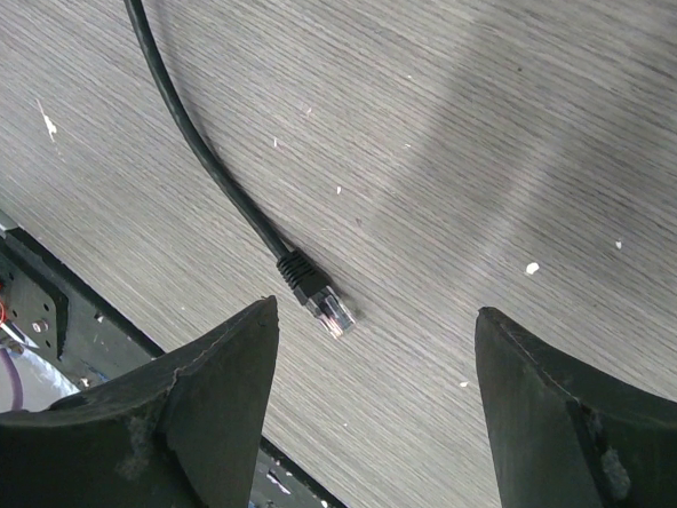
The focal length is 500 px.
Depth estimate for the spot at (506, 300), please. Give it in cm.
17.7 centimeters.
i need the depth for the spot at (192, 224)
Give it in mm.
260 millimeters.
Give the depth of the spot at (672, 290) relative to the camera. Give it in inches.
5.6 inches.
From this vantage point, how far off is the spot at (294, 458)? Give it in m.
0.290 meters.
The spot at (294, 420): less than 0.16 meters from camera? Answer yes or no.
No.
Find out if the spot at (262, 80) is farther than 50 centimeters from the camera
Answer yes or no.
No.
